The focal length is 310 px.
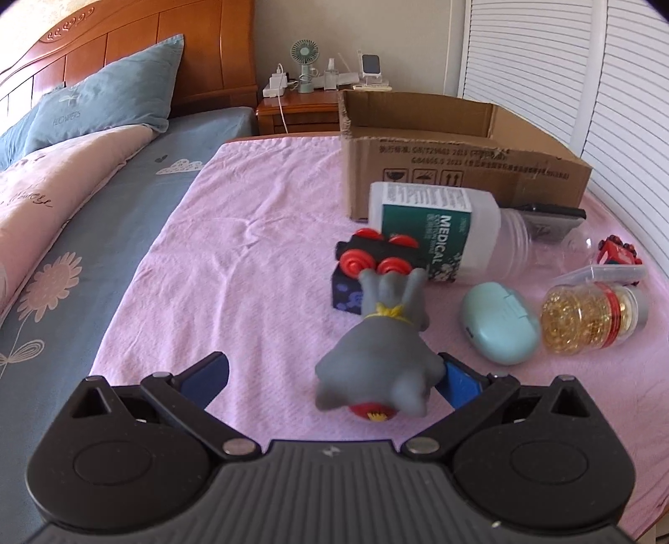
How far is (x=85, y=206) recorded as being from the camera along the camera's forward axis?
0.500 m

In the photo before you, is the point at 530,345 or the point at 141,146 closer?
the point at 530,345

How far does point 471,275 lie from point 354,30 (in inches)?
49.70

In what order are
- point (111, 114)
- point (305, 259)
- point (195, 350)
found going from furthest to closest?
point (111, 114), point (305, 259), point (195, 350)

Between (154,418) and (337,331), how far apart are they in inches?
4.93

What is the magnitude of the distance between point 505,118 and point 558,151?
143 millimetres

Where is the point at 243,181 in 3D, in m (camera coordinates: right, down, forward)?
(-0.101, -0.115, 0.339)

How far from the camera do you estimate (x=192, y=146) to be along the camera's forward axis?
0.684m

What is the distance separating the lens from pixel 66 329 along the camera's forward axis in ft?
0.934

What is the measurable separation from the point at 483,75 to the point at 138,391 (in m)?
1.317

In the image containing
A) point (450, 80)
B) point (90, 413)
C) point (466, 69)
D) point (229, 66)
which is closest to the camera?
point (90, 413)

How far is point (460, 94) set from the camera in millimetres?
1110

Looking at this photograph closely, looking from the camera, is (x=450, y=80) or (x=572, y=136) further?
(x=450, y=80)

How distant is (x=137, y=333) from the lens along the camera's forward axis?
0.625 ft

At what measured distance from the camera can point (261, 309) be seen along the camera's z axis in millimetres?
205

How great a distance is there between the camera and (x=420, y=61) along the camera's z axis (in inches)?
41.58

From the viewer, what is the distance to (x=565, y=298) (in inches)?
6.14

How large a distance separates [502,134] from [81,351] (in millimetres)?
644

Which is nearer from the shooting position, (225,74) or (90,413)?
(90,413)

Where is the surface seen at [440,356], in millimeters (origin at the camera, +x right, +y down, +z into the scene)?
(52, 36, 138)

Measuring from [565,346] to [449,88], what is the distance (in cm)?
137.5

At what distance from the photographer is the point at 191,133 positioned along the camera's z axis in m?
0.763

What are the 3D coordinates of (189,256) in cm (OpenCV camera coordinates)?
(-11.9, -2.0, 24.4)
